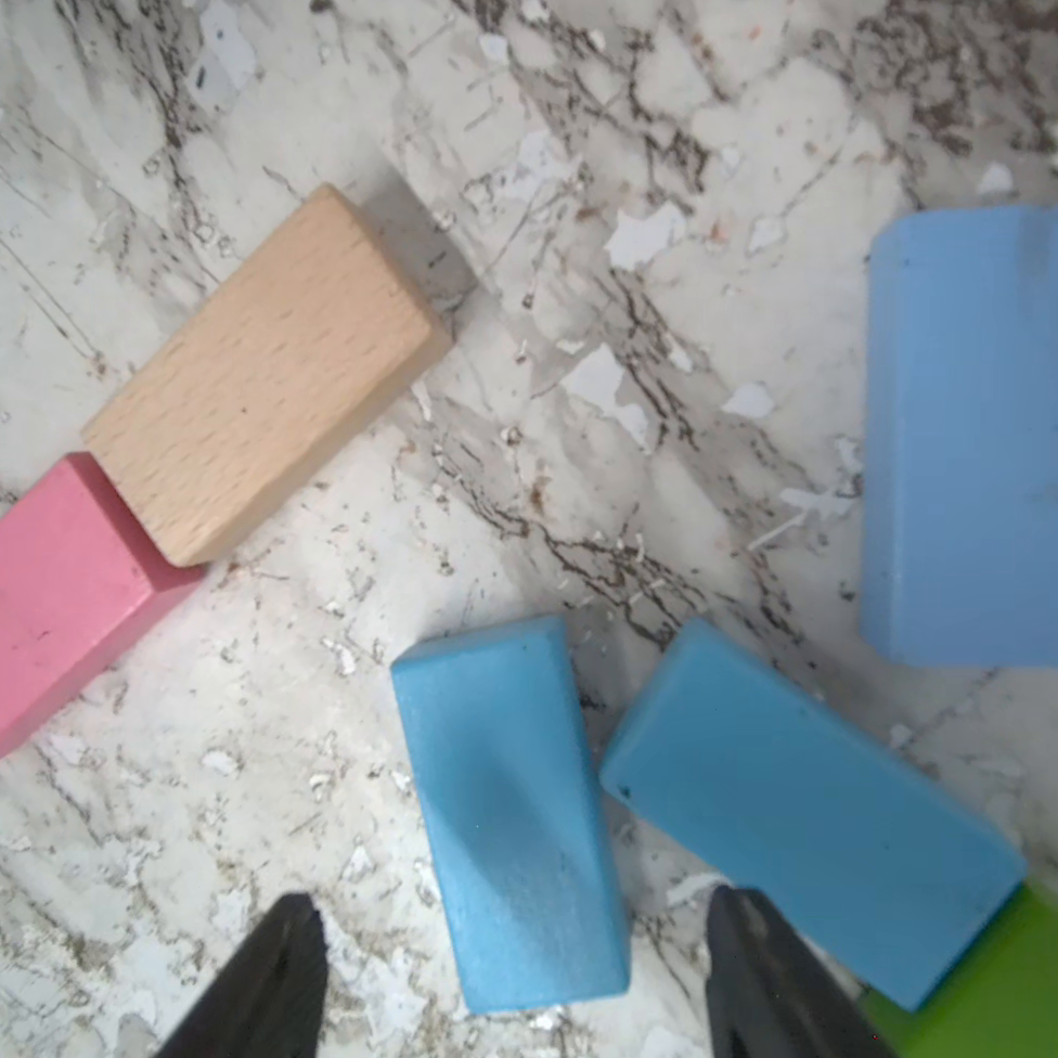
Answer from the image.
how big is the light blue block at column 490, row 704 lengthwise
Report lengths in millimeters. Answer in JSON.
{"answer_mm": 59}

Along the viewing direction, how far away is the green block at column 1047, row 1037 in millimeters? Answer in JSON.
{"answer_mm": 108}

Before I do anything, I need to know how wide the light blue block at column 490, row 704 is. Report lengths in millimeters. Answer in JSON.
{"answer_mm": 30}

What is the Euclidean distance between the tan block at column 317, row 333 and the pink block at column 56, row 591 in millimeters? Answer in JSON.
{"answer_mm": 65}

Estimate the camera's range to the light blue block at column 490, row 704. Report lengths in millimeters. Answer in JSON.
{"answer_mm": 119}

